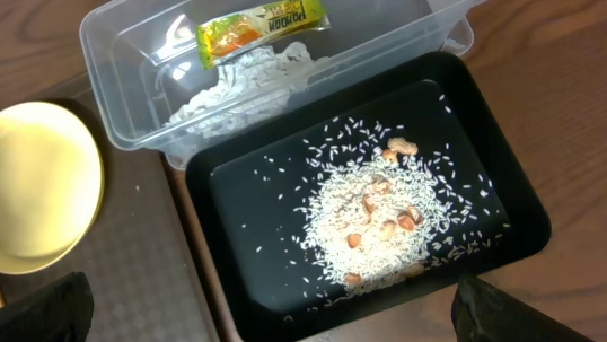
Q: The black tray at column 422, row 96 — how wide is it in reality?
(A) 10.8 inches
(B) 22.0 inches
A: (A)
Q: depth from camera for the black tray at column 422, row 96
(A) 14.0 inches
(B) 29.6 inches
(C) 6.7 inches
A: (A)
